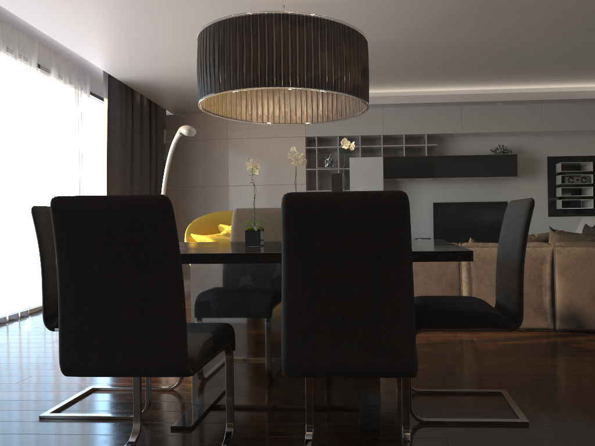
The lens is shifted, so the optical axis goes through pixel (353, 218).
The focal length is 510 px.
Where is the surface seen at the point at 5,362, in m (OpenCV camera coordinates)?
(-2.21, 0.92, 3.25)

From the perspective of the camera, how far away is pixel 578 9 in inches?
158

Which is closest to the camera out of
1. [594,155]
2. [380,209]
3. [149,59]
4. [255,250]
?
[380,209]

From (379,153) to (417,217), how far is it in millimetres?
1131

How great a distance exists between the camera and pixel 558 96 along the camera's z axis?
7.08m

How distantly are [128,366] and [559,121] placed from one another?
702 cm

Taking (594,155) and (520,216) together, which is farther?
(594,155)

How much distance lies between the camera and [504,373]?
2878 millimetres

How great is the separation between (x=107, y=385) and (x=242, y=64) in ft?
6.24

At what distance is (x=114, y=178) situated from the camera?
600 cm

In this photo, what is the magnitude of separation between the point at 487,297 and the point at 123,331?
116 inches

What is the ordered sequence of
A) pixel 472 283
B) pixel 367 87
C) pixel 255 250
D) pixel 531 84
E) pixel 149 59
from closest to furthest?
pixel 255 250 → pixel 367 87 → pixel 472 283 → pixel 149 59 → pixel 531 84

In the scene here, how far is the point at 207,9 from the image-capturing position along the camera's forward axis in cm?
390

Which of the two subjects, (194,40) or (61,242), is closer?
(61,242)

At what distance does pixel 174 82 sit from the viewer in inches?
234

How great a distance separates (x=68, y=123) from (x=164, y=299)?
5.02 m

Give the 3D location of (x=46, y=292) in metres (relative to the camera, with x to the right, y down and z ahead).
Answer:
(-1.39, 0.34, 2.31)

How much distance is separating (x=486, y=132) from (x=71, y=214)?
657cm

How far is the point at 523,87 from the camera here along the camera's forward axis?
718 cm

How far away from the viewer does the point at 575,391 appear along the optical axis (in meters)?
2.57

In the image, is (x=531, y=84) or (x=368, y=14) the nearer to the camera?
(x=368, y=14)

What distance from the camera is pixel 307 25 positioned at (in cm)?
207

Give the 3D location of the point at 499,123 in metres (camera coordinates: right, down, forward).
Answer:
(2.09, -1.36, 7.34)
